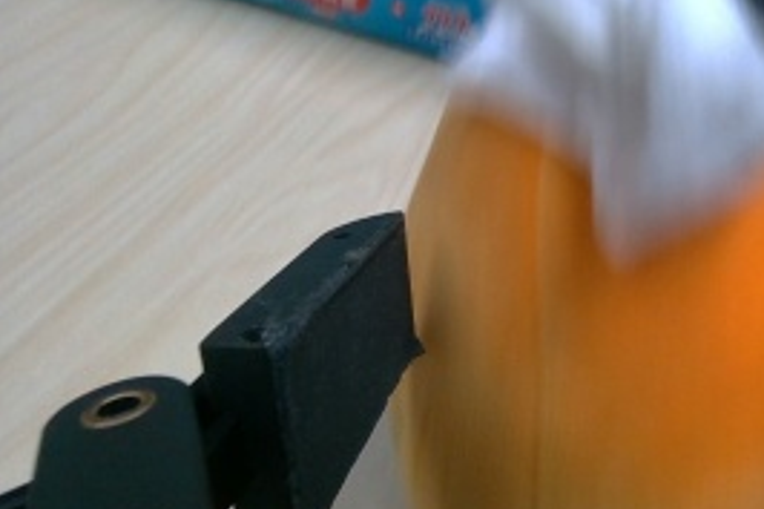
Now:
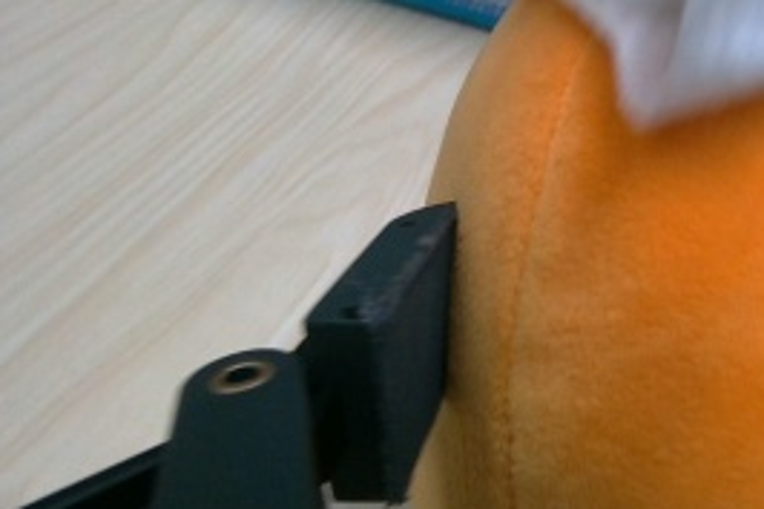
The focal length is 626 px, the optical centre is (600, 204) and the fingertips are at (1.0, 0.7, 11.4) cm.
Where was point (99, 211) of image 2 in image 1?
[43, 249]
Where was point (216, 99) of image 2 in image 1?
[170, 132]
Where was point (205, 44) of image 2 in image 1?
[160, 75]
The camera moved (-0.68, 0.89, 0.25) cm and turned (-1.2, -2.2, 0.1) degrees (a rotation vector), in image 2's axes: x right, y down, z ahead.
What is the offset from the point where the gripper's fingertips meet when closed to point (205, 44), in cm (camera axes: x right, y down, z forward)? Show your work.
Same point in image 1: (160, 75)
Lens distortion: small
With the camera's turn undone = (160, 75) rotated by (1.2, 2.2, -0.1) degrees = (193, 66)
Disparity in y = 66 - 44 = 22 px
Pixels from centre = 66 - 204 = -138 px
Depth = (focal length * move down - pixels from centre * move ahead) / disparity = (626 * 0.89 - (-138) * 0.25) / 22 = (557.14 - (-34.5)) / 22 = 591.64 / 22 = 26.9 cm
Right of the camera ~ -17.2 cm
Down from the camera ~ -7.0 cm
Offset = (right, down, depth) - fingertips = (-17.2, -7.0, 26.9) - (1.0, 0.7, 11.4) = (-18.2, -7.7, 15.5) cm
Would the fingertips close on that exact spot? no
